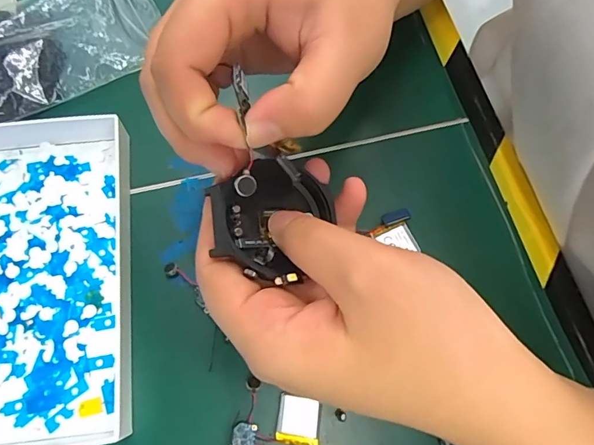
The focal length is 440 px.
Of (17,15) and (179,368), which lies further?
(17,15)

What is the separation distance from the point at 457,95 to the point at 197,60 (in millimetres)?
208

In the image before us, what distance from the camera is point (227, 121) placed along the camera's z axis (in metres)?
0.15

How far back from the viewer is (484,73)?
31.5 centimetres

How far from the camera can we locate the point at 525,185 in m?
0.27

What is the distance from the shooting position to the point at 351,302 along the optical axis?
0.449ft

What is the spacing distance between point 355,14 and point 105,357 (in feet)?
0.68

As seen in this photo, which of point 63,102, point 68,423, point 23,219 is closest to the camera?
point 68,423

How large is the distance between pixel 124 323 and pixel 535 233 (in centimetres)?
23.6

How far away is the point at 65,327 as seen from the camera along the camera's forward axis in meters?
0.23

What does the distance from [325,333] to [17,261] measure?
195 mm

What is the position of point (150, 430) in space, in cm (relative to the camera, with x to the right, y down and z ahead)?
(-7.8, 10.9, 23.0)

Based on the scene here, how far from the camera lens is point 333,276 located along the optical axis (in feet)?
0.47

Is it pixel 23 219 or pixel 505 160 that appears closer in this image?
pixel 23 219

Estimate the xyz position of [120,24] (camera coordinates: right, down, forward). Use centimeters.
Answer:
(-12.6, -14.1, 30.0)

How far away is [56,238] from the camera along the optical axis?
24.5 cm

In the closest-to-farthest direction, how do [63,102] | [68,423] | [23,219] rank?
[68,423] < [23,219] < [63,102]

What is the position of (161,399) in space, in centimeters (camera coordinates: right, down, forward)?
(-7.5, 9.7, 24.0)

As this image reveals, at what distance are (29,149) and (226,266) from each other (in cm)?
18.1

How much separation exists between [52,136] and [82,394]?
15.5 cm

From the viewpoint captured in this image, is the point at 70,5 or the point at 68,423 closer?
the point at 68,423

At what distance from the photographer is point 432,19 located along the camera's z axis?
308 mm

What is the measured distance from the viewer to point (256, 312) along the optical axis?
0.500 feet
